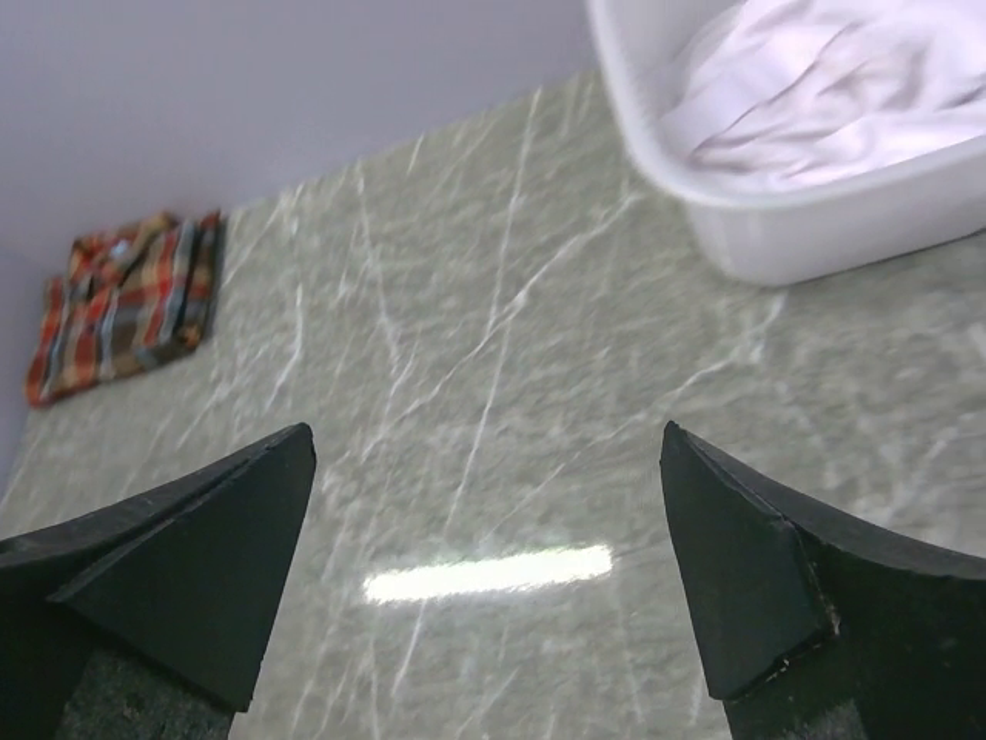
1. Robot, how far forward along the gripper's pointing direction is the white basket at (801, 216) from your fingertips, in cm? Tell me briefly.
22.7 centimetres along the approach axis.
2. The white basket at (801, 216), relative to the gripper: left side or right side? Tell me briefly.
From what I can see, right.
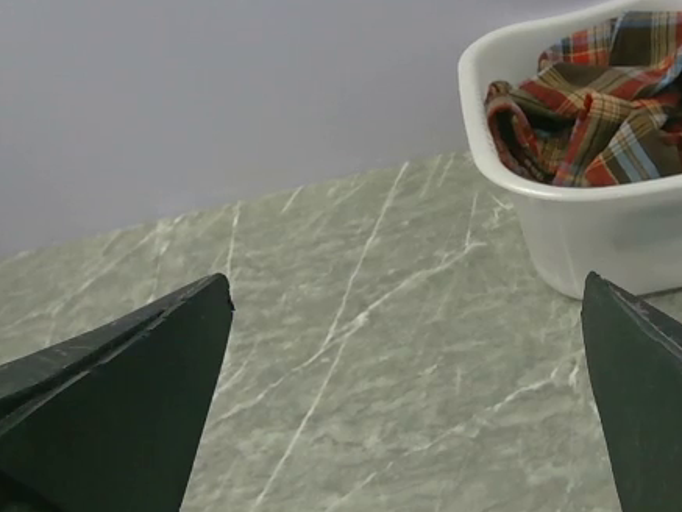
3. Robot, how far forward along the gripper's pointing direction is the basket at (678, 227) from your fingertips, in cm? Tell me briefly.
21.6 centimetres along the approach axis.
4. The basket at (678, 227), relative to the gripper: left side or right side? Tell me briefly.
From what I can see, right.
